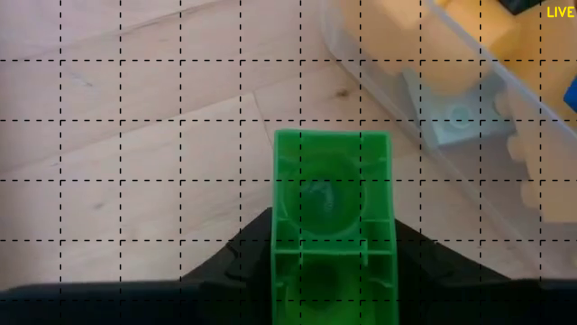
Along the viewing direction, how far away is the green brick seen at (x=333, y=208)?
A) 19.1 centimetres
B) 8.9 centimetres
B)
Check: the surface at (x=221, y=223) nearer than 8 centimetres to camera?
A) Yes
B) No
B)
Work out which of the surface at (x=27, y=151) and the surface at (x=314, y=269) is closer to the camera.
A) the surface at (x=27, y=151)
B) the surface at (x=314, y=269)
B)
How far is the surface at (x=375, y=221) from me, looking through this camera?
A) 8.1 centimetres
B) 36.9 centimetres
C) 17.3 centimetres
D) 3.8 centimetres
A)
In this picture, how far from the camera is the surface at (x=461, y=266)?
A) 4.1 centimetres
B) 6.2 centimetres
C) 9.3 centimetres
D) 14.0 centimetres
B)
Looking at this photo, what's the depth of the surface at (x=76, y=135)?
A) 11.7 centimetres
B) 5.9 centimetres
A)
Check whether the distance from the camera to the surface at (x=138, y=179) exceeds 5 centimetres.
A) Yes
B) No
A)
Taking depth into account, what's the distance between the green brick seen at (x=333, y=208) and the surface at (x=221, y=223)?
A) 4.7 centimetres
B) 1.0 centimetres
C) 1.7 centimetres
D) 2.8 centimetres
A)
